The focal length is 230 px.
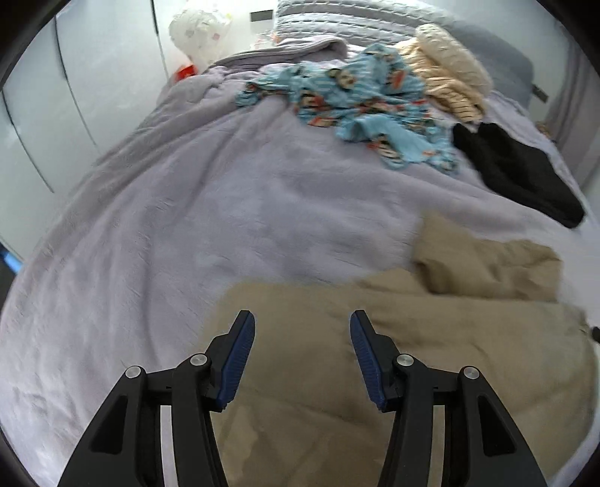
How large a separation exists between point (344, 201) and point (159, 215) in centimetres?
25.7

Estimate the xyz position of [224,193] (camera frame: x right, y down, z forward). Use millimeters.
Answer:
(-111, -91, 322)

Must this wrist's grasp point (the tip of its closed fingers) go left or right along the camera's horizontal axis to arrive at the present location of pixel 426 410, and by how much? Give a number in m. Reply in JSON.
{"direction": "right", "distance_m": 0.035}

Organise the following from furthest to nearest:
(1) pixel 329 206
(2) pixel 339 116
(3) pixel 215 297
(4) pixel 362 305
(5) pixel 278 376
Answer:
(2) pixel 339 116 → (1) pixel 329 206 → (3) pixel 215 297 → (4) pixel 362 305 → (5) pixel 278 376

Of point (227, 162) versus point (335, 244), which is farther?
point (227, 162)

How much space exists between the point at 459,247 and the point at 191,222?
0.325 meters

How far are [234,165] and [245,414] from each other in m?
0.351

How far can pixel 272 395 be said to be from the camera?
14.4 cm

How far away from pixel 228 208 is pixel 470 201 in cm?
37.3

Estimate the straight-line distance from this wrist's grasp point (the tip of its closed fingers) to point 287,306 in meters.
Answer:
0.047

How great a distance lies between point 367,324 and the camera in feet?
0.314

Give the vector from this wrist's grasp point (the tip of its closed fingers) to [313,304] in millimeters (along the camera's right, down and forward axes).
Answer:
(11, 3, 47)

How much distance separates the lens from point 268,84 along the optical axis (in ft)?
1.542

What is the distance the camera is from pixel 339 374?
0.148 meters

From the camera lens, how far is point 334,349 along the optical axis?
15.7cm

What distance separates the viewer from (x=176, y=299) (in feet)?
0.747

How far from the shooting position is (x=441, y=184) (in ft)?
1.042

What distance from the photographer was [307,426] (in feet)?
0.432

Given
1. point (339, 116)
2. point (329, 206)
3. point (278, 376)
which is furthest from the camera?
point (339, 116)

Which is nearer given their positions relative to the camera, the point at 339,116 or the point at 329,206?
the point at 329,206

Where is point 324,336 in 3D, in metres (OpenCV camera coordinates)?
(0.018, 0.059, 0.161)

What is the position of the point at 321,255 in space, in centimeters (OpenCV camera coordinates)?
(2.4, 0.0, 26.2)

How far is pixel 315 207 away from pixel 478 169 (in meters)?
0.369

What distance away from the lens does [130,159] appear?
0.342 meters

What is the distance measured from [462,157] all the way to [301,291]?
474 millimetres

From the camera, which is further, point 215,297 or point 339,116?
point 339,116

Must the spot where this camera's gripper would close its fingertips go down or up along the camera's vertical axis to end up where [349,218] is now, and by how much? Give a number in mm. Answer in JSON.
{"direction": "up", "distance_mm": 81}
